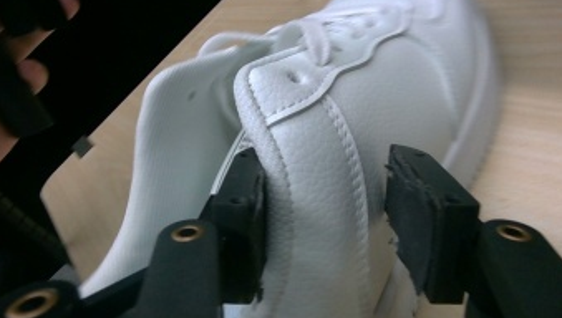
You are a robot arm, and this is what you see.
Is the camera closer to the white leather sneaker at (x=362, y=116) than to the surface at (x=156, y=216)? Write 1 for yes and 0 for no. 1
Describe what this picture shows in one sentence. A close-up view shows a white lace-up shoe between black gripper fingers, above a light wood-look surface.
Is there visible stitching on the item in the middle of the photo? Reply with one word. Yes
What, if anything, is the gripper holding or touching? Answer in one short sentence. The gripper has its fingers around the side of a white shoe.
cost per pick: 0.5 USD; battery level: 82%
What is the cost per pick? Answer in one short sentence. The cost per pick is 0.5 USD.
